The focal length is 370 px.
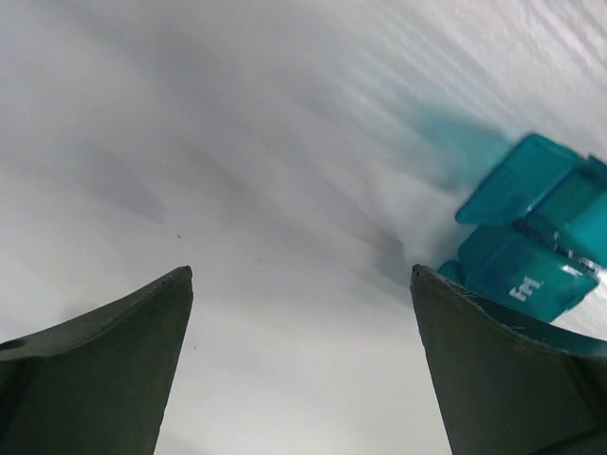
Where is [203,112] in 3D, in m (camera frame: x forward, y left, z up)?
(0.138, 0.039, 0.044)

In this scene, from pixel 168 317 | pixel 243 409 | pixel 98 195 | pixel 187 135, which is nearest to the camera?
pixel 168 317

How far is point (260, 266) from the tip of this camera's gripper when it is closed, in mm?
31

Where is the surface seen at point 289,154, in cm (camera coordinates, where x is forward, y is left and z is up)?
(14.2, 0.7, 2.9)

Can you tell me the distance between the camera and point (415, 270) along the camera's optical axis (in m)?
0.146

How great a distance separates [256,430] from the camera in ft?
0.818

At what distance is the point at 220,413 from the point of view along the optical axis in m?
0.244

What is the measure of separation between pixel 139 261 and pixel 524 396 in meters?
0.166

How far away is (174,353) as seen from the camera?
0.423 feet

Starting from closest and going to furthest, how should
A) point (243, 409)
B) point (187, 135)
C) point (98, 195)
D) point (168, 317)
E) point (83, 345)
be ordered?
point (83, 345)
point (168, 317)
point (187, 135)
point (98, 195)
point (243, 409)

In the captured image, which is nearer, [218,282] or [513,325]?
[513,325]

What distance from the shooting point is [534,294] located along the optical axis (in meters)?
0.134

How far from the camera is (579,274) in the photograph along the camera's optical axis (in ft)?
0.419

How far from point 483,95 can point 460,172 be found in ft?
0.091

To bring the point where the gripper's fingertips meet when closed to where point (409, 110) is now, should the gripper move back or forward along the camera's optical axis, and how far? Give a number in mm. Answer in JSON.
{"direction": "back", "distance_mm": 21}

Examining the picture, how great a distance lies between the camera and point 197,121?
0.140m

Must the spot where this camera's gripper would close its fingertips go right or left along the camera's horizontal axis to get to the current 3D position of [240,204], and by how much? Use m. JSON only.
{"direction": "left", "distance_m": 0.026}

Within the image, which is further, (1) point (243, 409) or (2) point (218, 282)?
(1) point (243, 409)

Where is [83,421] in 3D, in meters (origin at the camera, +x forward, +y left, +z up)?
(0.077, 0.047, -0.040)

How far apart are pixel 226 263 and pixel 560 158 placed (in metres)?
0.138

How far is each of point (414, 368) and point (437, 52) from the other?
0.154 m

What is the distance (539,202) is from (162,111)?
0.136 meters

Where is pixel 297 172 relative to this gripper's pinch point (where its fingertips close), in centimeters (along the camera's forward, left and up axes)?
(-0.3, 0.2, 4.1)

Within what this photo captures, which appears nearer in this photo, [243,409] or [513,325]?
[513,325]

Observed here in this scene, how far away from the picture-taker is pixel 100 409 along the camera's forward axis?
0.270ft

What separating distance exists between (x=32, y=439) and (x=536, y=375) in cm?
9.2

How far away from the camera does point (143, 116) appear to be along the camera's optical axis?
0.142 m
